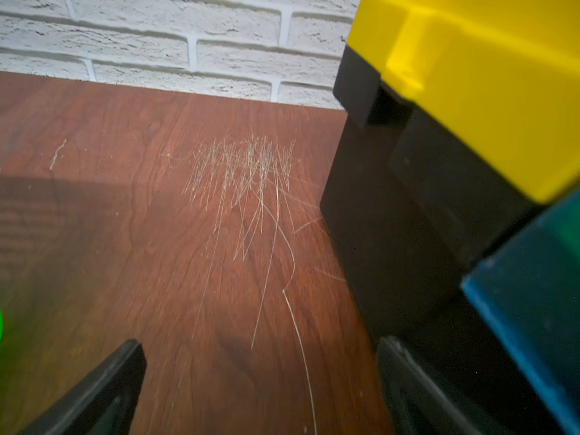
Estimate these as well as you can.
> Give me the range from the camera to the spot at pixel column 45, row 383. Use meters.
Approx. 0.111 meters
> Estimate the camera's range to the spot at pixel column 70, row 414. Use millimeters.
Approx. 53 millimeters
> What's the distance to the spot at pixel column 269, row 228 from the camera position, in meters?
Approx. 0.205 meters
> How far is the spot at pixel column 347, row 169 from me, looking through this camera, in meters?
Approx. 0.184 meters
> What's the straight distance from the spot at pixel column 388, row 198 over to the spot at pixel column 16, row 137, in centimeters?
Approx. 36.3 centimeters
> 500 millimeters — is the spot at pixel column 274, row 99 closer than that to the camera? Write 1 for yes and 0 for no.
1
